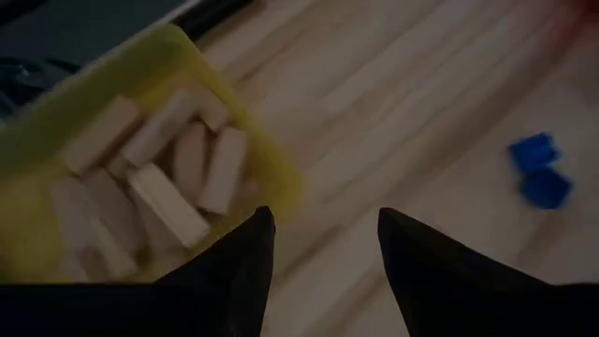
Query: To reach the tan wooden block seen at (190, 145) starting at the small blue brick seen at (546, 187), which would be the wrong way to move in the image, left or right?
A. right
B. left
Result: A.
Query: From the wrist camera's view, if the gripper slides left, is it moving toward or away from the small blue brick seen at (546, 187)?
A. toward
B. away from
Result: B.
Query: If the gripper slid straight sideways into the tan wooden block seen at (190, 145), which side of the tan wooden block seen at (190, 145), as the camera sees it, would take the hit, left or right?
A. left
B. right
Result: B.
